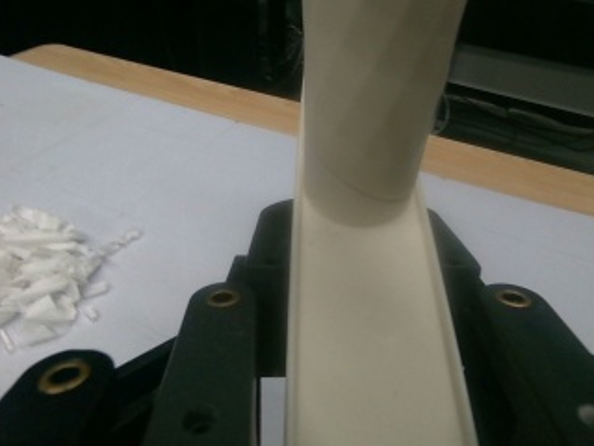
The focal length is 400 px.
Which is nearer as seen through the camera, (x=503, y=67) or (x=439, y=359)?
(x=439, y=359)

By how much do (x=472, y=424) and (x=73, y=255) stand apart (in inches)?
9.60

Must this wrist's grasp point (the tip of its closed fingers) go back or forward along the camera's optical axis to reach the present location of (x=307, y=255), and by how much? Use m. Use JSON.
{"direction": "back", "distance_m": 0.028}

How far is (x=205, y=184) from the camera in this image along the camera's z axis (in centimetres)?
31.4

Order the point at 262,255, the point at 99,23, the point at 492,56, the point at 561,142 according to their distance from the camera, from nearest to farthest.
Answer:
1. the point at 262,255
2. the point at 99,23
3. the point at 492,56
4. the point at 561,142

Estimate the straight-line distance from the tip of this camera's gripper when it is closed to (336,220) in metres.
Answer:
0.024

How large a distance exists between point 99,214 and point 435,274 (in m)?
0.269

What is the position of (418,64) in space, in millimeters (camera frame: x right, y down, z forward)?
(22, -28, 71)

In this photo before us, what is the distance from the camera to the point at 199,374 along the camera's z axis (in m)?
0.057

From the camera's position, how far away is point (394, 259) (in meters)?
0.082

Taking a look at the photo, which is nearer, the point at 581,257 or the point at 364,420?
the point at 364,420

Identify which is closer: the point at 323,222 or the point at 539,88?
the point at 323,222

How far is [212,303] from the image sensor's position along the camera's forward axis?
0.072 metres

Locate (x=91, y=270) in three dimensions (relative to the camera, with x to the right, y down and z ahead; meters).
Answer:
(-0.124, 0.029, 0.248)

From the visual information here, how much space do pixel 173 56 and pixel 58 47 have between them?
0.719 meters

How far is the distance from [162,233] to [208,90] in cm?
25.6

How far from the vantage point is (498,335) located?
0.206 ft

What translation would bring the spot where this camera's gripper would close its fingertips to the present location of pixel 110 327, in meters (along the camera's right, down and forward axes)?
(-0.114, 0.048, 0.109)

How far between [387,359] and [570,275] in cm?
23.7

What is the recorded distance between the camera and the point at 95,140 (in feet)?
1.192

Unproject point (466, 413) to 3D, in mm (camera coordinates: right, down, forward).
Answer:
(26, 29, 60)

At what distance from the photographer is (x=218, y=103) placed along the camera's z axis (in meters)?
0.448

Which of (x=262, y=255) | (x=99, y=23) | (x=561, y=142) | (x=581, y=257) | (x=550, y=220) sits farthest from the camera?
(x=561, y=142)

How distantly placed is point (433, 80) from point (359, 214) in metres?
0.031

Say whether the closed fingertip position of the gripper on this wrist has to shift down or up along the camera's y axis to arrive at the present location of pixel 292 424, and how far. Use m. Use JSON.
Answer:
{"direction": "down", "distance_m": 0.022}

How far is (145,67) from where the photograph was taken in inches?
20.67

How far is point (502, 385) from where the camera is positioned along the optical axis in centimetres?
6.0
